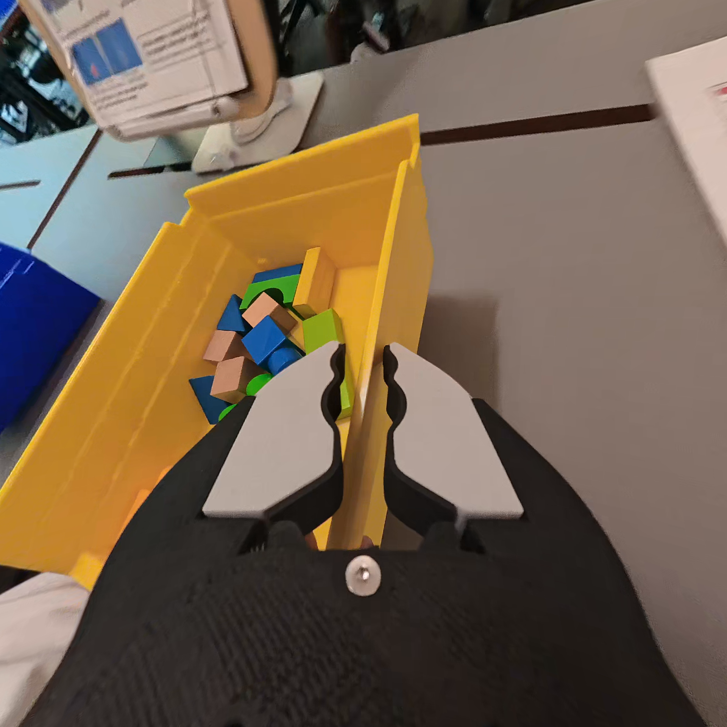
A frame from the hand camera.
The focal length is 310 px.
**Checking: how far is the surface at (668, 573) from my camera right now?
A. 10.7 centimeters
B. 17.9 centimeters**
B. 17.9 centimeters

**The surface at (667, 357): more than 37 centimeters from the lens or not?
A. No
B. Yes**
A. No

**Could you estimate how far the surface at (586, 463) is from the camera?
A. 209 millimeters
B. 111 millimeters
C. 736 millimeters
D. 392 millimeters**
A. 209 millimeters

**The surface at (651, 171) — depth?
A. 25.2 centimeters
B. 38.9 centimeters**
A. 25.2 centimeters

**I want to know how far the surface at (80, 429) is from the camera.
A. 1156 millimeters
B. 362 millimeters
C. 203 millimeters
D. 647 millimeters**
C. 203 millimeters

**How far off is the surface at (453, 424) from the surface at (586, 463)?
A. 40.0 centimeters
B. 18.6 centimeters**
B. 18.6 centimeters

